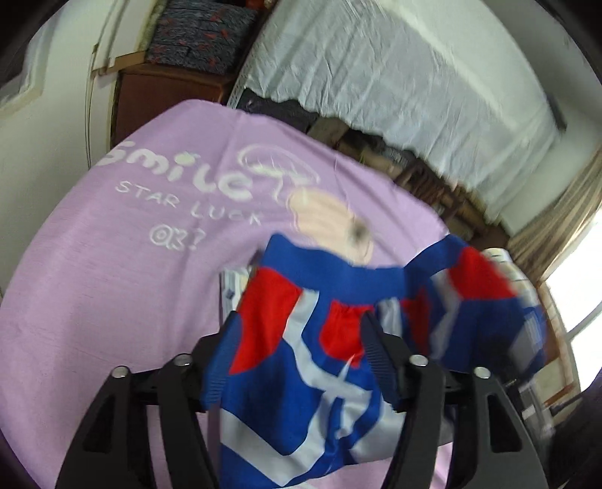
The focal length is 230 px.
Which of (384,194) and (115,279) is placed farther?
(384,194)

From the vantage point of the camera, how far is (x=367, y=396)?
19.4cm

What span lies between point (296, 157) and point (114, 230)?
385mm

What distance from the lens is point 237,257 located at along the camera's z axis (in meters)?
0.244

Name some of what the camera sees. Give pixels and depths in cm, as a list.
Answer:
- lilac printed blanket (112, 263): 16.5 cm

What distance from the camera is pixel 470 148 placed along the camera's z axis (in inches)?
38.76

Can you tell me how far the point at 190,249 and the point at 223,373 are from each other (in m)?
0.172

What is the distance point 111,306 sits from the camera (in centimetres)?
14.6

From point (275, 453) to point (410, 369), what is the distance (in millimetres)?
142

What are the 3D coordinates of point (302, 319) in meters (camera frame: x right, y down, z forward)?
(0.001, 0.061, 0.217)

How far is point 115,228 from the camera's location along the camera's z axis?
184 mm

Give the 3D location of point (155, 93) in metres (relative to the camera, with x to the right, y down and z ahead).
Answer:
(-0.727, -0.809, 0.758)

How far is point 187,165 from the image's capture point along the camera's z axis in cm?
29.4

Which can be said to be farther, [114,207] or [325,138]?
[325,138]

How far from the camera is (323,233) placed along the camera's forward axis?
0.344m

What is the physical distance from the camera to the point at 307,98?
86.0cm

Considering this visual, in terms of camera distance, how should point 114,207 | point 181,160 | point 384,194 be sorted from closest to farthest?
point 114,207 < point 181,160 < point 384,194

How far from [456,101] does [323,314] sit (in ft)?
4.311
